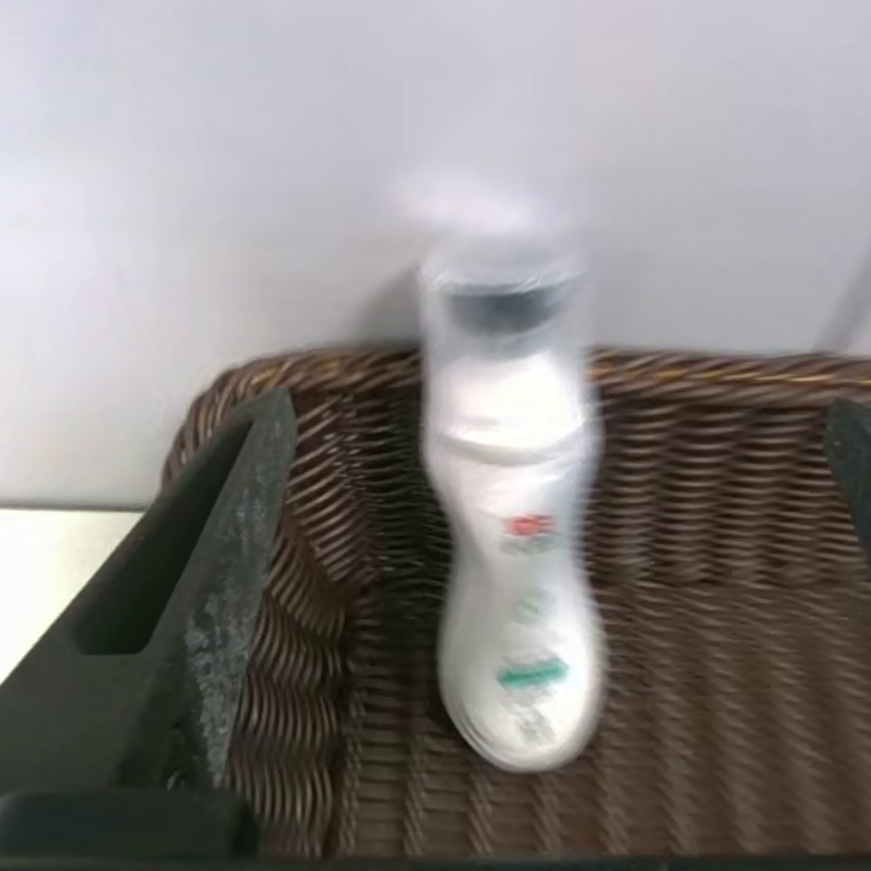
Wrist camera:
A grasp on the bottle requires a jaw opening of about 3.7 centimeters.
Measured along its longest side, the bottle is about 16.0 centimeters.
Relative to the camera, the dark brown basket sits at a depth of 26.3 centimeters.
